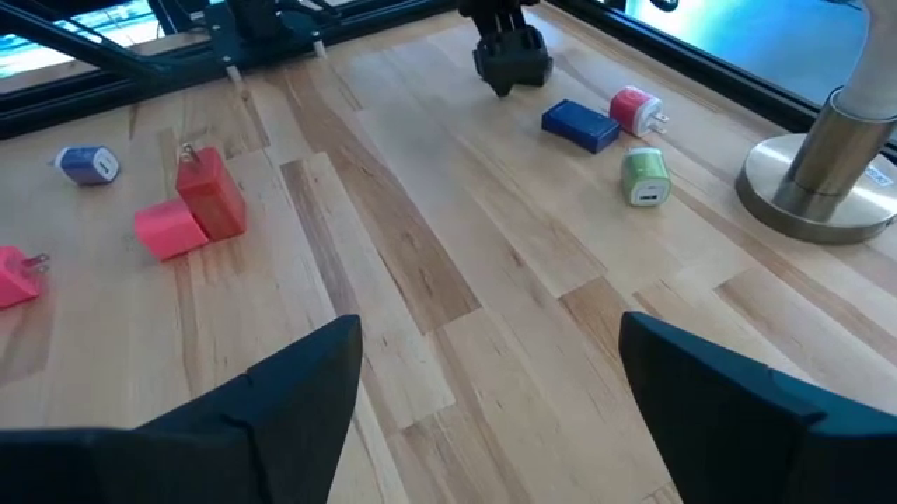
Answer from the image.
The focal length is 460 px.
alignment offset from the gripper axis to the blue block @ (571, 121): right by 0.09 m, up by 0.02 m
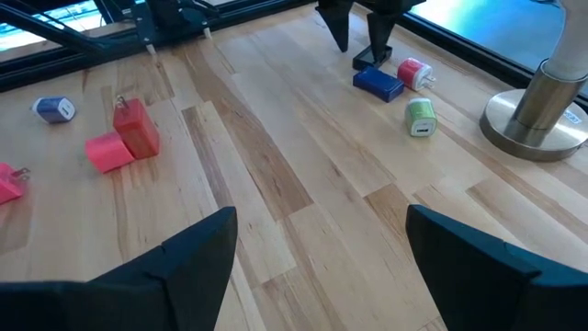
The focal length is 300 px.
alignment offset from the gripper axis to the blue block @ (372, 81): right by 0.09 m, up by 0.02 m
